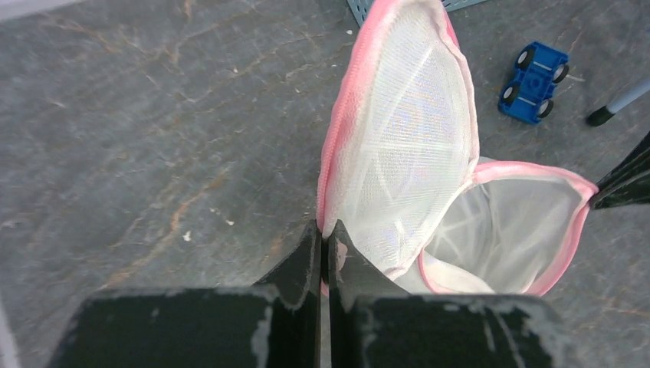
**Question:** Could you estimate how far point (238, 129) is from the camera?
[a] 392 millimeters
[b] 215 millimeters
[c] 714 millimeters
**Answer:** a

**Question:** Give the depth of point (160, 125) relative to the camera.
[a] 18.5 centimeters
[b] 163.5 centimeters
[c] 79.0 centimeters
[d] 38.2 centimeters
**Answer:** d

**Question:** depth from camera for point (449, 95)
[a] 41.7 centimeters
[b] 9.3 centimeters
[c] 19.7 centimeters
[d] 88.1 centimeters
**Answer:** c

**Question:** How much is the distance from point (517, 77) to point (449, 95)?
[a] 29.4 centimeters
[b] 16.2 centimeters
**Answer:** a

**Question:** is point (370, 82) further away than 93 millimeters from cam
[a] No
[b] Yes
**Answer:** b

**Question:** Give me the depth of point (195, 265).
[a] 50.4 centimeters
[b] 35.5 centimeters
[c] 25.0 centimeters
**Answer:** b

